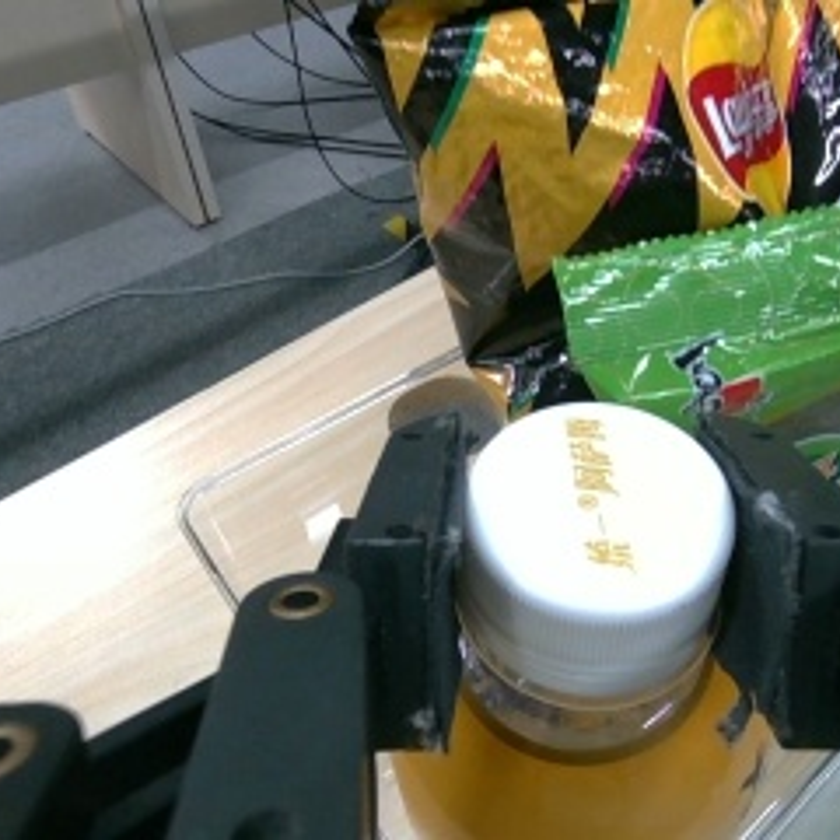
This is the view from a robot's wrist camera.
Query: Suppose the image is mirrored top-to-bottom; is the bottle at (607,729) then positioned higher in it than the white cap at (596,491)?
Result: yes
Query: The chips bag at (831,323) gets reached by a sideways scan starting at the image centre if the scan goes which way, right or left?
Result: right
Query: Suppose the image is mirrored top-to-bottom; is the white cap at (596,491) then positioned lower in it than the bottle at (607,729)?
Result: yes
Query: If the centre marker had to be moved to sit on the chips bag at (831,323), should the marker go left or right?
Result: right
